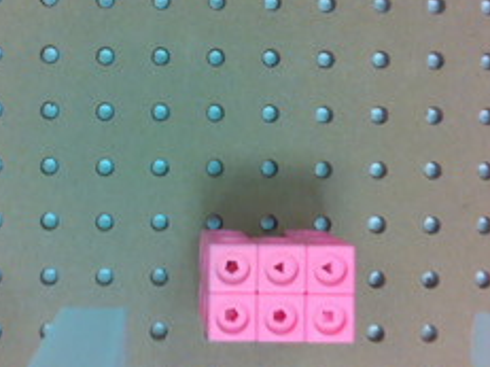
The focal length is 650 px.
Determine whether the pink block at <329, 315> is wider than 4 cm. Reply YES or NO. NO
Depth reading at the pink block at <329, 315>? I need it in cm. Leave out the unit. 25.3
